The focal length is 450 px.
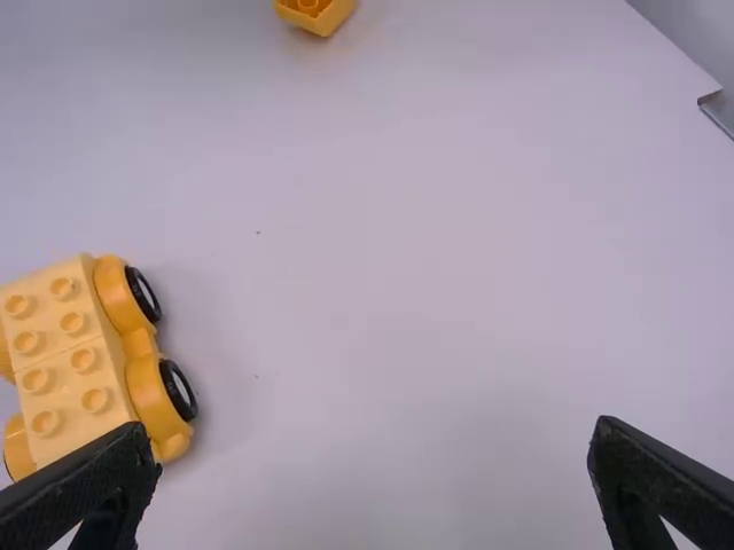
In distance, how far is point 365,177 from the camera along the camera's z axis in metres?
0.25

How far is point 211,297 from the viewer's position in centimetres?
21.6

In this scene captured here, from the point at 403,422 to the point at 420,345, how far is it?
0.118 ft

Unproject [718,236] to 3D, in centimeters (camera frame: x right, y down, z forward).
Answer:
(19.4, -2.4, 24.7)

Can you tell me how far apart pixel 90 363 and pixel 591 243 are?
238 millimetres

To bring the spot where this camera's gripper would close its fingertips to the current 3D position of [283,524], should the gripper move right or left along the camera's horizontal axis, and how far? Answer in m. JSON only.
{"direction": "left", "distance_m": 0.034}

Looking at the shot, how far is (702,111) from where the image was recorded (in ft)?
0.95

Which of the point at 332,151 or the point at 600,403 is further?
the point at 332,151

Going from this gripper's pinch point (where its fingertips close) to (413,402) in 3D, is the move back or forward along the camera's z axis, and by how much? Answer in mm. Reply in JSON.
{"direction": "forward", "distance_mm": 104}

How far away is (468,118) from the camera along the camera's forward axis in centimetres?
27.6

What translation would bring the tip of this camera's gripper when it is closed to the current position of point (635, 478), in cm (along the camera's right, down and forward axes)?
(4.6, 0.0, -1.7)

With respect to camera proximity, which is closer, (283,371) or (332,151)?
(283,371)

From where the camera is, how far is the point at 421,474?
0.609ft

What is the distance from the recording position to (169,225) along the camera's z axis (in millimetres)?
233

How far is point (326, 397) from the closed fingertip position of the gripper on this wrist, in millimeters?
106

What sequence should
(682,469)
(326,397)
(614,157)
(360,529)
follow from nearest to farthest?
(682,469)
(360,529)
(326,397)
(614,157)

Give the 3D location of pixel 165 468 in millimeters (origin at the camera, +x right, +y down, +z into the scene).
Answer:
(-83, 77, 183)

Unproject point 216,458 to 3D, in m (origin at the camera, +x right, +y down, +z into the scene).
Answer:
(-0.063, 0.074, 0.185)

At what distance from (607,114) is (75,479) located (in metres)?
0.32

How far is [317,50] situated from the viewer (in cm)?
29.7

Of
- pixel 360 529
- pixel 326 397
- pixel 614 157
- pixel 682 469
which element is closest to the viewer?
pixel 682 469

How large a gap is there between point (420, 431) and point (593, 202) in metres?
0.16

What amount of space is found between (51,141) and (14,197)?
0.04 m

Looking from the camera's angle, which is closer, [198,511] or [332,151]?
[198,511]

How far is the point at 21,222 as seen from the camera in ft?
0.75

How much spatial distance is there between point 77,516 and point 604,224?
25.8cm

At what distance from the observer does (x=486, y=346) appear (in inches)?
8.34
